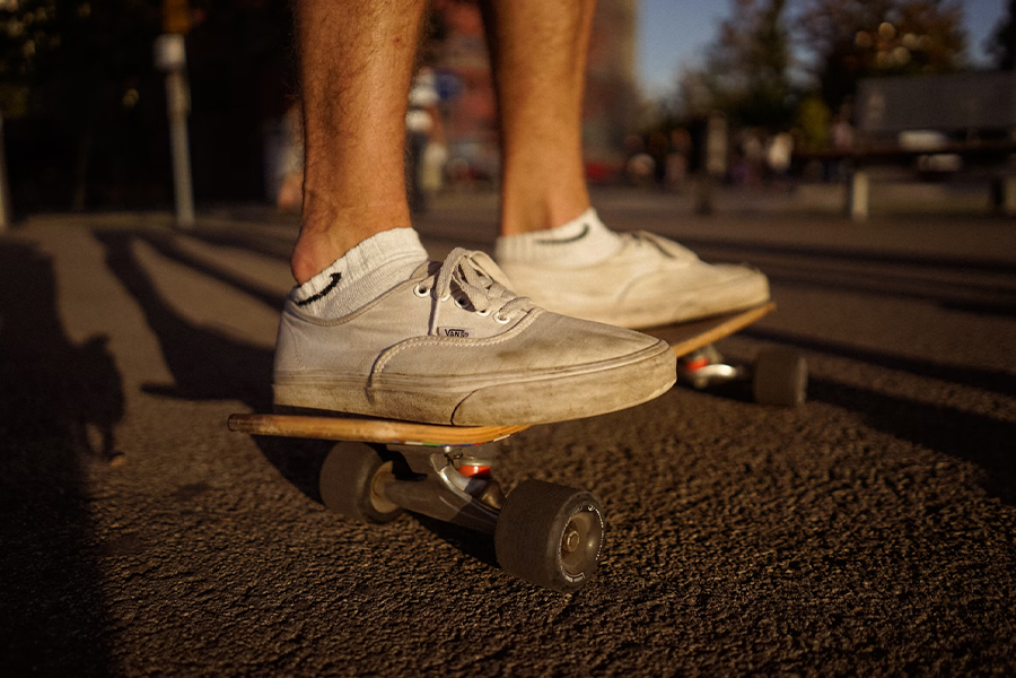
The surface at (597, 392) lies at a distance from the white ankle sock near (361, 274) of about 20.2 cm.
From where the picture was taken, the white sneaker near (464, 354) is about 82.6 cm away.
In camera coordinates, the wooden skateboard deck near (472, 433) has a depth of 81.9 cm.
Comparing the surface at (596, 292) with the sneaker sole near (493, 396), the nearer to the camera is the sneaker sole near (493, 396).
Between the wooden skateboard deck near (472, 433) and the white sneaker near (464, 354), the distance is 5.5 cm.
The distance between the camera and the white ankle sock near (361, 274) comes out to 88.5 cm.
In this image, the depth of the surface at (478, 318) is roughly 84.8 cm.
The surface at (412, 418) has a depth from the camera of 82.7 cm.
